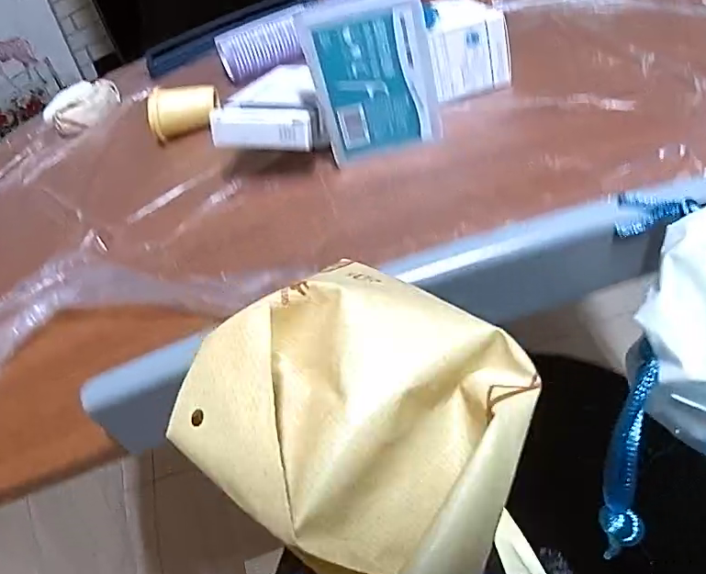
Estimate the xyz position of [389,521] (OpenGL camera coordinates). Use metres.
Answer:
(0.005, -0.035, -0.080)

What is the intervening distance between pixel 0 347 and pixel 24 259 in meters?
0.076

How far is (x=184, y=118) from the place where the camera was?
0.335 meters

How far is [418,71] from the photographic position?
239 mm

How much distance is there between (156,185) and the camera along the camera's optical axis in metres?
0.309

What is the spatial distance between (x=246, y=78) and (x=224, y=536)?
35.26 inches

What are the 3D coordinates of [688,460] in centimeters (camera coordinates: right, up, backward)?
(19.1, -9.1, -26.8)

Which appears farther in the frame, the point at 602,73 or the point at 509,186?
the point at 602,73

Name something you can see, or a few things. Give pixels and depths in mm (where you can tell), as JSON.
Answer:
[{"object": "counter", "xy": [577, 113], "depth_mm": 268}, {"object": "black bin", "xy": [669, 545]}]

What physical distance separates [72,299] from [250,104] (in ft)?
0.415

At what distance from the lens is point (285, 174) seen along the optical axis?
0.916 feet

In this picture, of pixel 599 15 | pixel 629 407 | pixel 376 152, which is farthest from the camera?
pixel 599 15

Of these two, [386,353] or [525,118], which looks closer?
[386,353]

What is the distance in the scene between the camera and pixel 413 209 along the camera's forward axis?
23.5 cm

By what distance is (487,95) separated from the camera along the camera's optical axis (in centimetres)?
29.5

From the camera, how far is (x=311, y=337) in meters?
0.093

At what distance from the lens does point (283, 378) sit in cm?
9.0

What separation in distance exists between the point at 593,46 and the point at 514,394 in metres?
0.325
